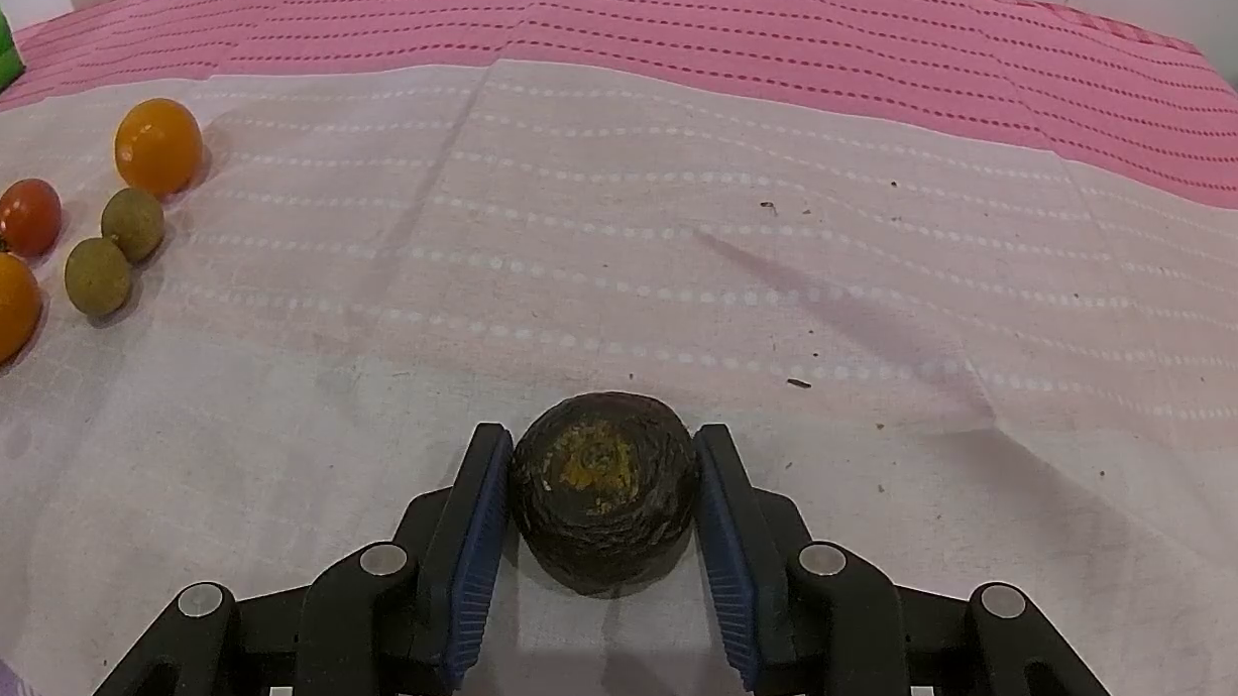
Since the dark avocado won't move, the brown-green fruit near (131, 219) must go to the right in the image to meet it.
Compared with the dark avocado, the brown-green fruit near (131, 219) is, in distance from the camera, farther.
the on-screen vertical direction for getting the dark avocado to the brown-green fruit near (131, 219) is up
